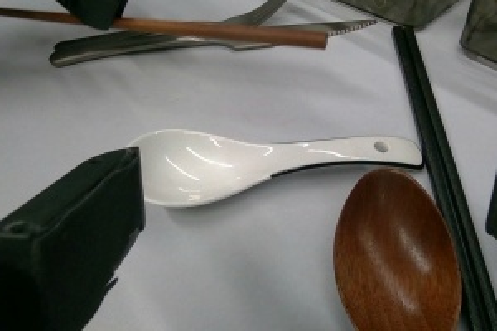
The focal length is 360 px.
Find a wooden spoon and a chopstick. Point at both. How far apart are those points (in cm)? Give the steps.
Wooden spoon: at (396, 267), depth ≈ 12.6 cm
Chopstick: at (479, 295), depth ≈ 12.2 cm
Offset in the image plane ≈ 2.8 cm
Depth offset = 12.6 − 12.2 = 0.4 cm
Distance = √(offset in the image plane² + depth offset²) = √(2.8² + 0.4²) = 2.8 cm
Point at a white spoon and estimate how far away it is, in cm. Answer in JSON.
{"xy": [201, 166], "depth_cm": 16.3}
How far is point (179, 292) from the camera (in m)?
0.138
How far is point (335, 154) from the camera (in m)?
0.156
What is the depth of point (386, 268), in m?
0.126
